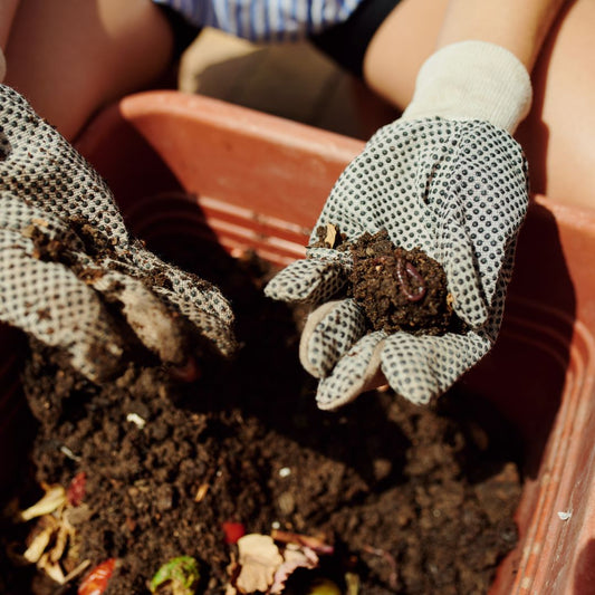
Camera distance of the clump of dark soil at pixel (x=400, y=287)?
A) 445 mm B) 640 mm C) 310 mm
A

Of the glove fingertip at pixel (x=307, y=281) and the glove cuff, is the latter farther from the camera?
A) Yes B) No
A

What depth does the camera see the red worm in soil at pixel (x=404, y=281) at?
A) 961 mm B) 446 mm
B

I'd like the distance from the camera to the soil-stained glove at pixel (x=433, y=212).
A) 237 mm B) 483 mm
B

